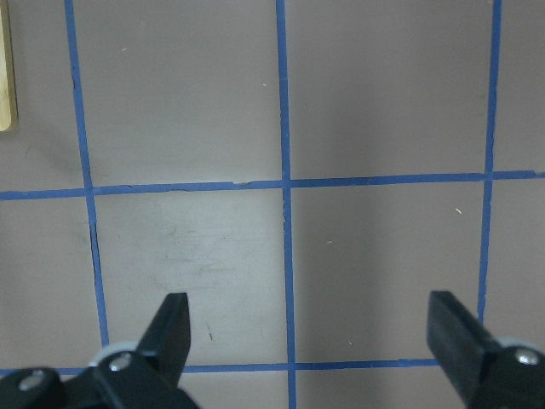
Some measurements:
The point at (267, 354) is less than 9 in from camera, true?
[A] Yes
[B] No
[B]

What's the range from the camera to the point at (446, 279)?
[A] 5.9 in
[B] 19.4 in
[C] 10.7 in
[B]

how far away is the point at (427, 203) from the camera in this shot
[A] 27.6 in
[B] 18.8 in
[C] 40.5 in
[B]

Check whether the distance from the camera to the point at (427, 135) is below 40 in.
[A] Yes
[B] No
[A]

